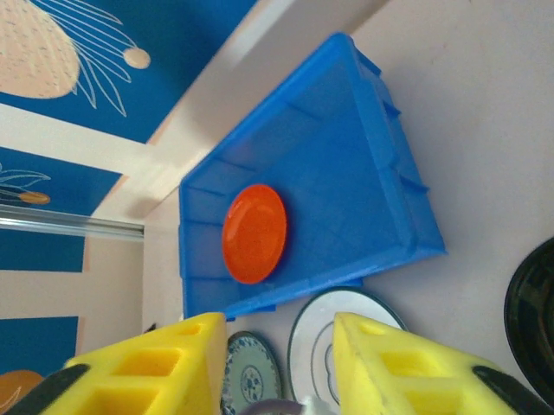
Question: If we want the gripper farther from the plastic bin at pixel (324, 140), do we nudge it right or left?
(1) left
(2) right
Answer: 1

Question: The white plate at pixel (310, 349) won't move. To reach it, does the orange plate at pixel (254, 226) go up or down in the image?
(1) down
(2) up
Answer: 1

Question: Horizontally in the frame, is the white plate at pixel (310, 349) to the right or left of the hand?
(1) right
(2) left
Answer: 1

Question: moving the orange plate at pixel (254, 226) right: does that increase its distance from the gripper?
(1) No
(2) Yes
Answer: 1

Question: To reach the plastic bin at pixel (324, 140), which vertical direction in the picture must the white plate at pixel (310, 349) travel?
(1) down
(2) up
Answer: 2

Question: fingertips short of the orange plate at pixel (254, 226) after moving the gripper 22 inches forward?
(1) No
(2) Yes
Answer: 1

